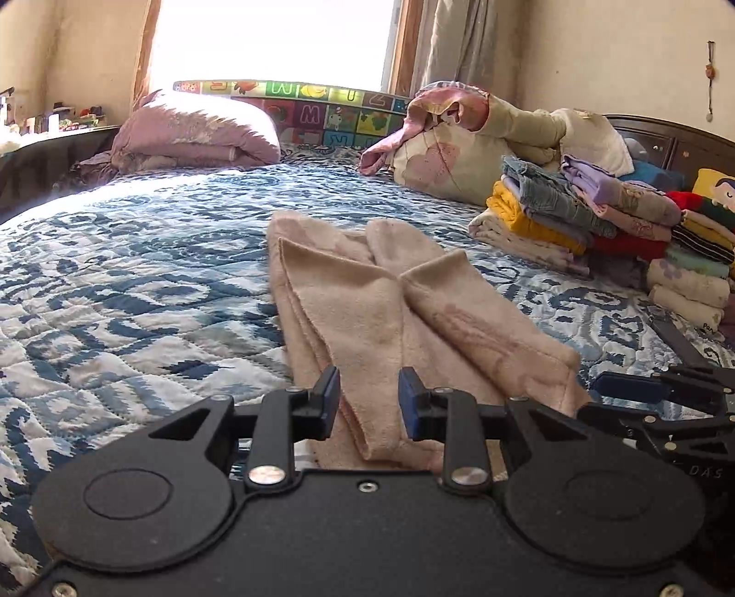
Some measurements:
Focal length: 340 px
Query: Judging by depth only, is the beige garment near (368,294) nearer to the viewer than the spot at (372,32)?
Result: Yes
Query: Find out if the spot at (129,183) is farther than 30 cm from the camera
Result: Yes
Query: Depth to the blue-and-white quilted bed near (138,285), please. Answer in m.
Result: Around 0.297 m.
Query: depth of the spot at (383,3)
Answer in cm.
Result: 147.3 cm from the camera.
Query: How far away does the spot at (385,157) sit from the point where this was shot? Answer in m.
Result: I'd say 1.264 m.
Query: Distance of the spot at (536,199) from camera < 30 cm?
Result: No
